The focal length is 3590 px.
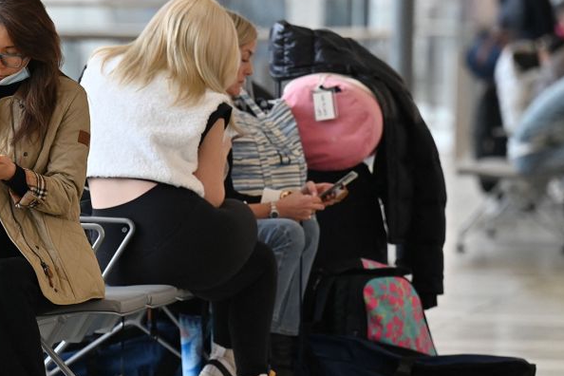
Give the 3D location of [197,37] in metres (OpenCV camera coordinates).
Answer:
(-0.24, -0.42, 10.07)

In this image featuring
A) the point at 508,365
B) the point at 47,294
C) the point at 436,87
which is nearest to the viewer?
the point at 47,294

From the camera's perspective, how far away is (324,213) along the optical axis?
12.0 metres

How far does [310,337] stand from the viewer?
11.2 meters

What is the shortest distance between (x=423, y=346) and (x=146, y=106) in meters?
1.87

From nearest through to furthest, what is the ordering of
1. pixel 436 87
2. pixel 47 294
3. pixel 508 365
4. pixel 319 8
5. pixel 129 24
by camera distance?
pixel 47 294 → pixel 508 365 → pixel 319 8 → pixel 129 24 → pixel 436 87

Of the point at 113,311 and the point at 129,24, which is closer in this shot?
the point at 113,311

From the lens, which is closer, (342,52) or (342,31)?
(342,52)

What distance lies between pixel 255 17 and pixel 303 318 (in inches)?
396

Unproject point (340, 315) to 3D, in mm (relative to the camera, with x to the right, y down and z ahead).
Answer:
(184, 403, 11347)

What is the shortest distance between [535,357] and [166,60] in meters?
3.61

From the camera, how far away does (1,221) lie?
9293 mm

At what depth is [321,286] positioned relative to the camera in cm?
1146

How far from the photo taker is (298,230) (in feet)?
35.8

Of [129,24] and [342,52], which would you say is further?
[129,24]

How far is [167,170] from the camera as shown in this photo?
9967mm

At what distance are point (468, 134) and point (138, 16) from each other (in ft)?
18.3

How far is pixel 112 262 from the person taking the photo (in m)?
10.1

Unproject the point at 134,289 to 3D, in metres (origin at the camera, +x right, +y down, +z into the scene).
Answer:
(-0.41, 0.28, 10.02)

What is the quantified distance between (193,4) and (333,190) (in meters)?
1.17

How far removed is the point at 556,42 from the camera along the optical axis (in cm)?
2388

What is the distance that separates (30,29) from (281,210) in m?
1.80

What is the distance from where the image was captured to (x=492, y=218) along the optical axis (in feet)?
71.7
